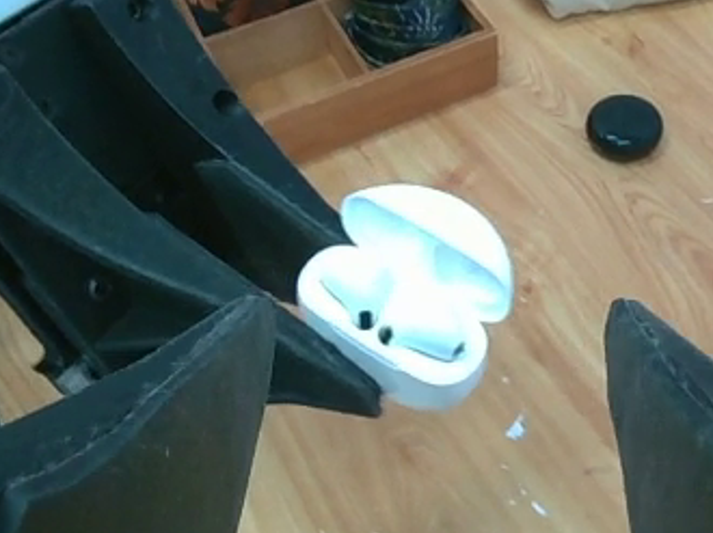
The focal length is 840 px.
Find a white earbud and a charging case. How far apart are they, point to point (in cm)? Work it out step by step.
White earbud: pixel (420, 322), depth ~ 18.9 cm
Charging case: pixel (420, 231), depth ~ 19.6 cm
Gap across the image ~ 2.0 cm
Depth gap = 19.6 - 18.9 = 0.7 cm
Distance = sqrt(gap across the image**2 + depth gap**2) = sqrt(2.0**2 + 0.7**2) = 2.1 cm
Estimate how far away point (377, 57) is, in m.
0.548
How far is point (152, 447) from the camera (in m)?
0.094
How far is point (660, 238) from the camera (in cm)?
50.2
